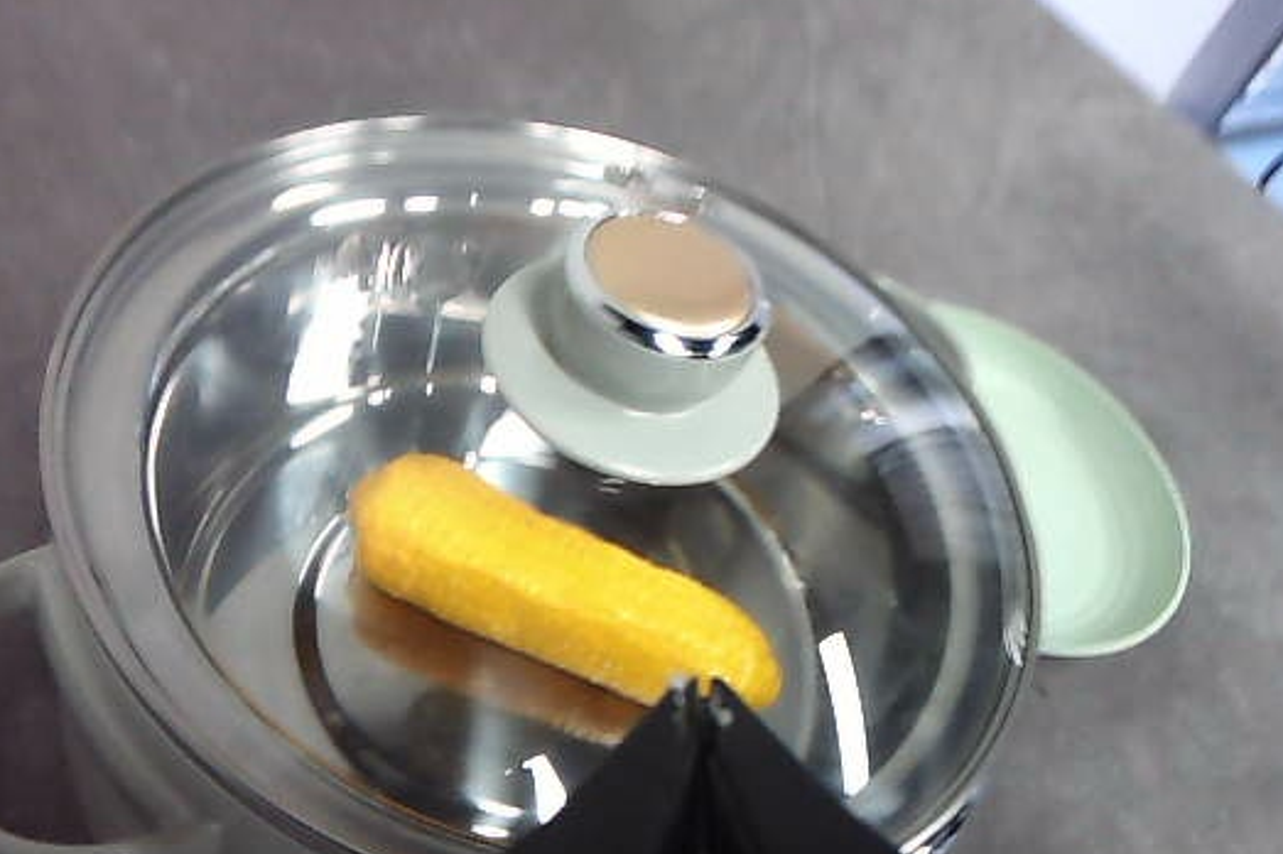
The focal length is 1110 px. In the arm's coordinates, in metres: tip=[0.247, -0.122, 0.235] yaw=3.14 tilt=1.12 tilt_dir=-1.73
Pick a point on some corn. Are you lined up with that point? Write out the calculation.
Corn: pixel (560, 582)
Where the gripper would land if lowered vertically: below the image
Offset right in the image ~ 0.000 m
Offset up in the image ~ 0.113 m
Image right, in the arm's axes = (cos(yaw), sin(yaw)) = (cos(3.14), sin(3.14)) = (-1.000, 0.002)
Image up, in the arm's axes = (-sin(yaw), cos(yaw)) = (-0.002, -1.000)
Move = offset right * image right + offset up * image up = 0.000 * (-1.000, 0.002) + 0.113 * (-0.002, -1.000) = (0.000, -0.113) m
New position = tip + move = (0.247, -0.122) + (0.000, -0.113) = (0.247, -0.235) m
Length of the move = sqrt(0.000**2 + (-0.113)**2) = 0.113 m
Lined up (within 0.02 m)? 0.113 >= 0.02, so no
